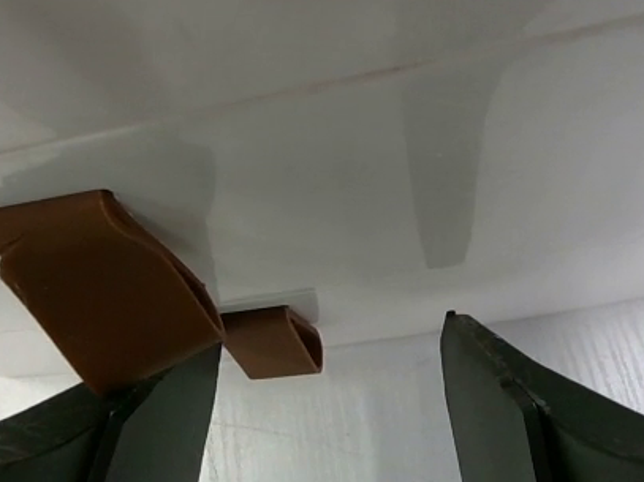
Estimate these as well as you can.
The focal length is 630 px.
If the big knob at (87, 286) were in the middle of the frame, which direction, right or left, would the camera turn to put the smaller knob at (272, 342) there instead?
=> right
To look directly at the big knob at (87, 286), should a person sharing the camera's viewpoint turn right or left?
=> left
